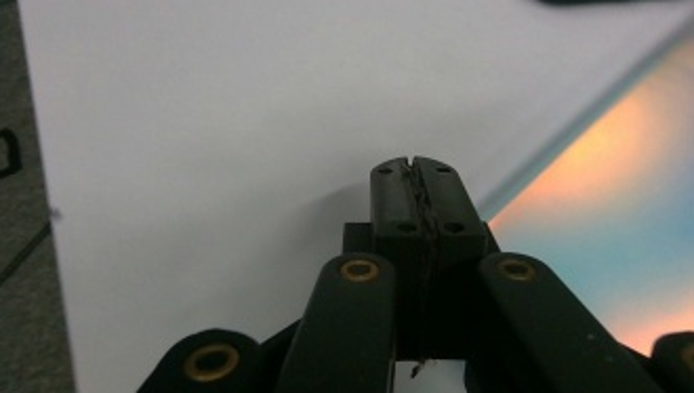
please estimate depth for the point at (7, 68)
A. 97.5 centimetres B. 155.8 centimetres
A.
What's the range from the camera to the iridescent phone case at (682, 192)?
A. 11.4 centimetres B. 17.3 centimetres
A.
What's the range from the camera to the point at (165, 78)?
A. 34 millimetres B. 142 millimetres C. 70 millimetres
B.
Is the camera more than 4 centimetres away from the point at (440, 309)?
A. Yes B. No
A.
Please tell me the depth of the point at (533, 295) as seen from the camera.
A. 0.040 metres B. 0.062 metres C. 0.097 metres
B.
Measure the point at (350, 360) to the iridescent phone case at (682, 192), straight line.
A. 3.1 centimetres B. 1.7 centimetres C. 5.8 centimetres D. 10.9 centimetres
D.
